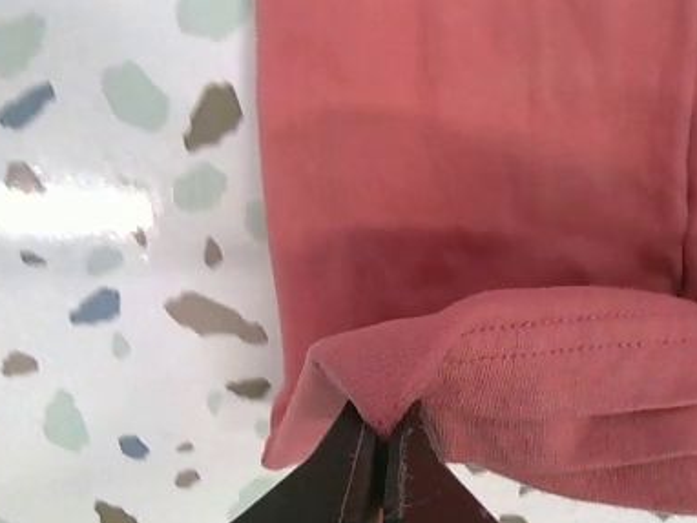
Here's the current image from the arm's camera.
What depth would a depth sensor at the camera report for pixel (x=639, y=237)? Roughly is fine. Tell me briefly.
I'd estimate 0.21 m.
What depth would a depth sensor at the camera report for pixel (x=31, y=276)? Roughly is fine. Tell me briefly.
I'd estimate 0.21 m.
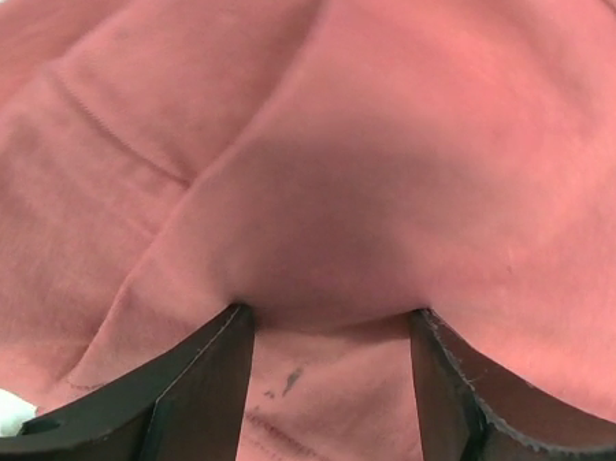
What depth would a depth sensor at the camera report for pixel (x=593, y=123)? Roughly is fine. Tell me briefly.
I'd estimate 0.12 m.
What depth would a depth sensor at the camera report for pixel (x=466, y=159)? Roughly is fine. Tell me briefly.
I'd estimate 0.12 m.
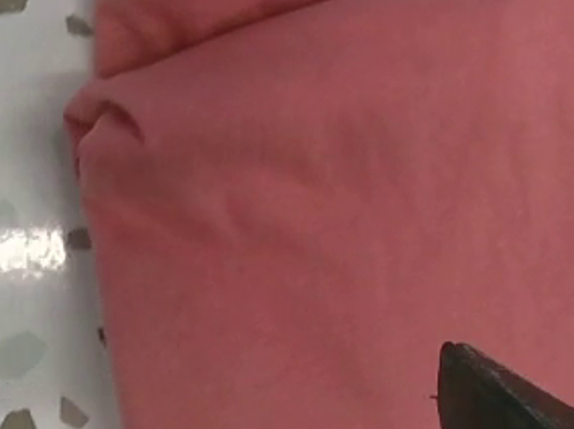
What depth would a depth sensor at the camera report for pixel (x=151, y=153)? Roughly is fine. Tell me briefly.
I'd estimate 0.19 m.
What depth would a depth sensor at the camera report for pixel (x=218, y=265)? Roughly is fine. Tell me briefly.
I'd estimate 0.23 m.
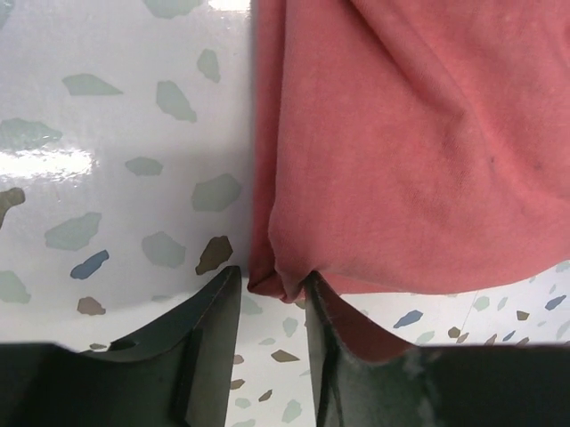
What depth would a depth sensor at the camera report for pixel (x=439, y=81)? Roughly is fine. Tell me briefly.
I'd estimate 0.13 m.
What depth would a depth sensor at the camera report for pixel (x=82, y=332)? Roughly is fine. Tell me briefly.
I'd estimate 0.14 m.
